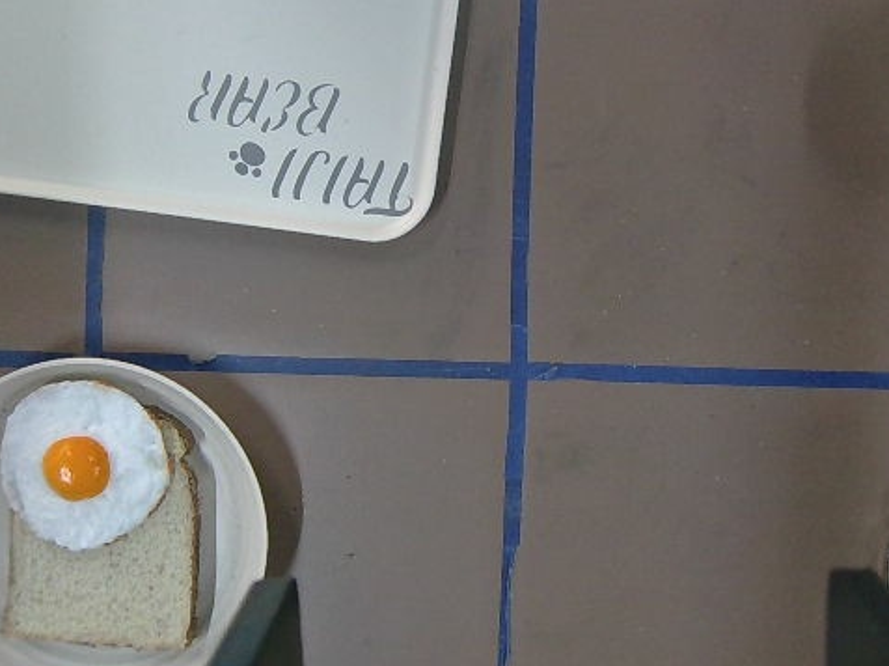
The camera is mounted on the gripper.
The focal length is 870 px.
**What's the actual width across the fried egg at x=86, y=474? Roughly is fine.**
Somewhere near 9 centimetres.

